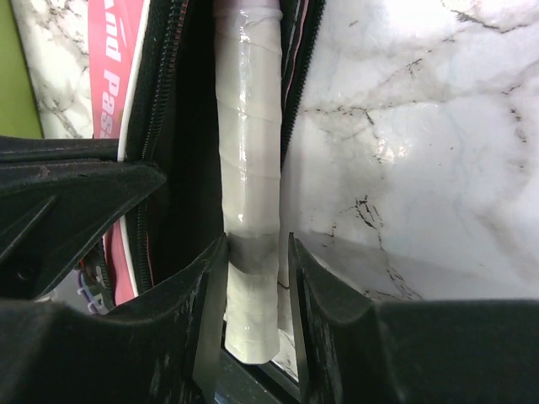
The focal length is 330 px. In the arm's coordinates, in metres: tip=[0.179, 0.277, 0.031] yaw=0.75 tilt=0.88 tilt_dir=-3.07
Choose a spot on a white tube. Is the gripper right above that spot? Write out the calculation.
White tube: at (248, 27)
Where the gripper would land: (258, 247)
Error right in the image: about -0.001 m
Error up in the image: about 0.088 m
Image right, in the arm's axes = (cos(yaw), sin(yaw)) = (cos(0.75), sin(0.75)) = (0.732, 0.682)
Image up, in the arm's axes = (-sin(yaw), cos(yaw)) = (-0.682, 0.732)
Move = error right * image right + error up * image up = -0.001 * (0.732, 0.682) + 0.088 * (-0.682, 0.732) = (-0.061, 0.064) m
Target = tip + move = (0.179, 0.277) + (-0.061, 0.064) = (0.118, 0.341) m
Distance to move = sqrt((-0.061)^2 + 0.064^2) = 0.088 m
Lined up (within 0.02 m)? 0.088 >= 0.02, so no
